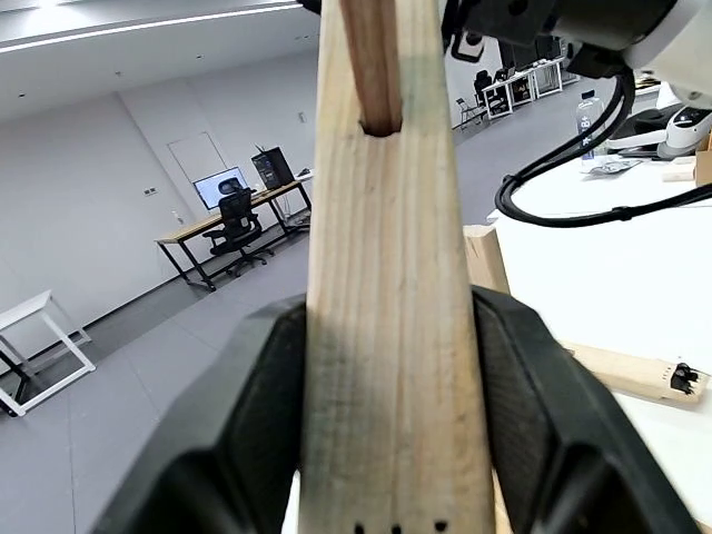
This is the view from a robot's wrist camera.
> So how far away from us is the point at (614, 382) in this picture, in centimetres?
33.7 cm
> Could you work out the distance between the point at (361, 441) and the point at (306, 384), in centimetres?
1.7 cm
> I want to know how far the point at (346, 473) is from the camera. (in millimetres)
70 mm
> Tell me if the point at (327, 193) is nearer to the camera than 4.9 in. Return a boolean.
true
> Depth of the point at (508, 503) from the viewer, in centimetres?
6.4 cm
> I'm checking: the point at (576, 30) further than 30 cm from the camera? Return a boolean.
false
